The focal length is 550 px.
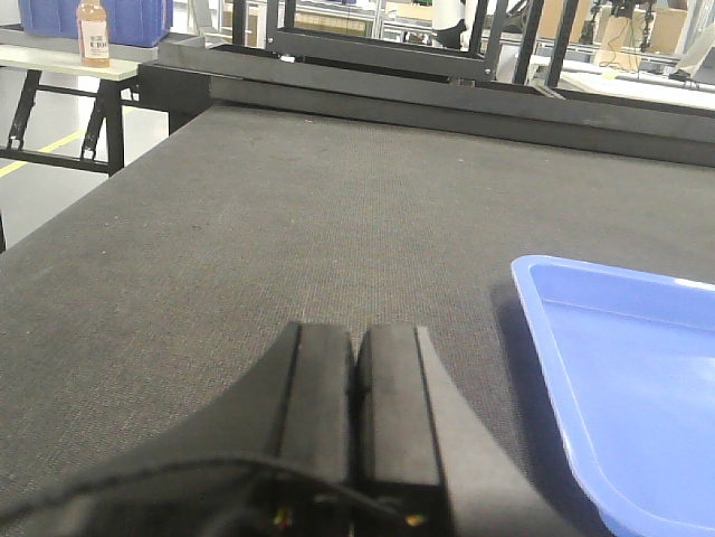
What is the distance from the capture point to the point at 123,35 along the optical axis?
131.2 centimetres

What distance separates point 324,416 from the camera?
8.1 cm

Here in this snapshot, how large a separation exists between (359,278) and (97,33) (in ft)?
3.218

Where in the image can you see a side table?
(67,55)

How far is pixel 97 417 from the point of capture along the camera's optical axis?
279 millimetres

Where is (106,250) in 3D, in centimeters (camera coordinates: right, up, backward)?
(-19.0, -0.5, -44.3)

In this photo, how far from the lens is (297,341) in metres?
0.101

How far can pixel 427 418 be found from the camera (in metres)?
0.084

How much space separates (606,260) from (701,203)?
0.327 metres

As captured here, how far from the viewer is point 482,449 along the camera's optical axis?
0.255ft

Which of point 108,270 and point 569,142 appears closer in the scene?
point 108,270

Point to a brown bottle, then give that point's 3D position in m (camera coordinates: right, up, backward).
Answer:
(93,31), at (-0.515, 0.435, -1.141)

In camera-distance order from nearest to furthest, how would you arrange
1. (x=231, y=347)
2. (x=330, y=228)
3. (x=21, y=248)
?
(x=231, y=347)
(x=21, y=248)
(x=330, y=228)

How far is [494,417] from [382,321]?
0.348 feet

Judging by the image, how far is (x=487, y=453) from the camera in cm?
7.7

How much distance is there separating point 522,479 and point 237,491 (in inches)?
1.45

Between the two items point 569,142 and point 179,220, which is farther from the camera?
point 569,142

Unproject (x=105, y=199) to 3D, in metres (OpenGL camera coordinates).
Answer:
(-0.231, 0.043, -0.536)

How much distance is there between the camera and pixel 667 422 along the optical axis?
0.335 meters
